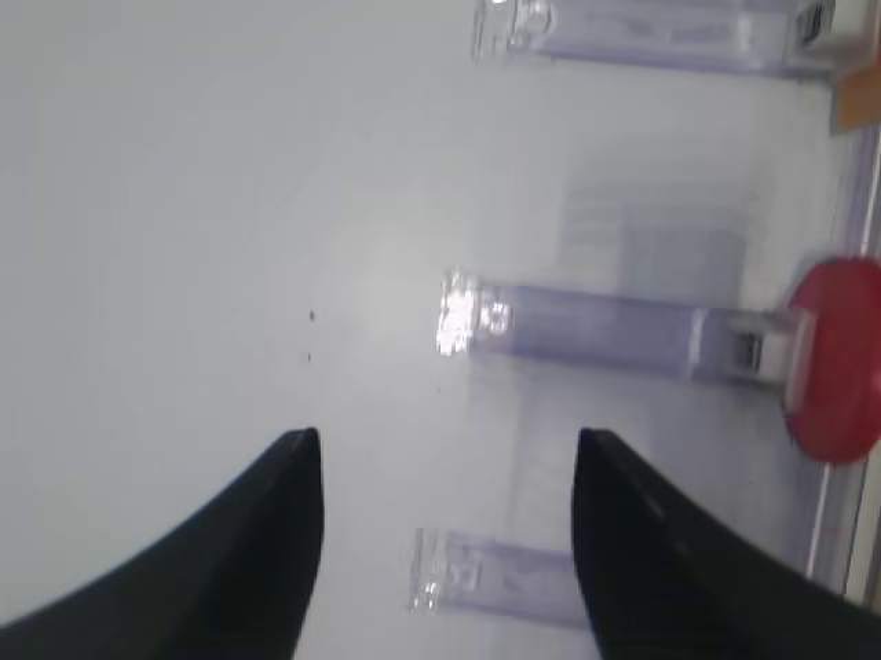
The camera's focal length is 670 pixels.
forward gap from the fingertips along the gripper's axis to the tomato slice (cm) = 11.7
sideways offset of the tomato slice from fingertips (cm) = 14.1 to the right
